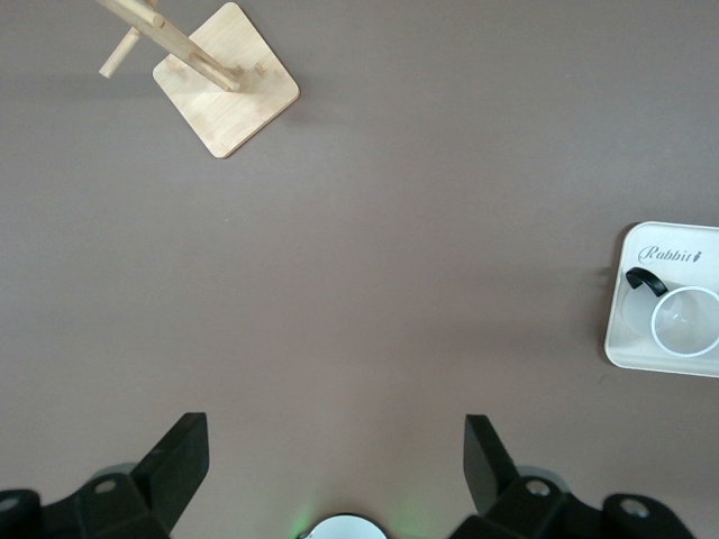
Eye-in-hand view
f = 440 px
Tell me how far into the scene the surface at (x=179, y=230) sits, measured from the camera. Use a full sentence. Answer: The surface at (x=179, y=230) sits 671 millimetres from the camera.
So how far is the surface at (x=674, y=394) from the surface at (x=202, y=411)? Use a full sentence. Answer: The segment joining the surface at (x=674, y=394) and the surface at (x=202, y=411) has a length of 747 millimetres.
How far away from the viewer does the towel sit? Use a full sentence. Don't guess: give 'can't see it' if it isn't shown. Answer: can't see it
Estimate the distance that separates the surface at (x=320, y=100) and the cup @ (x=685, y=320). Use a full sentence. Don't guess: give 'can't see it' if it isn't shown. Answer: The real-world distance between the surface at (x=320, y=100) and the cup @ (x=685, y=320) is approximately 629 millimetres.
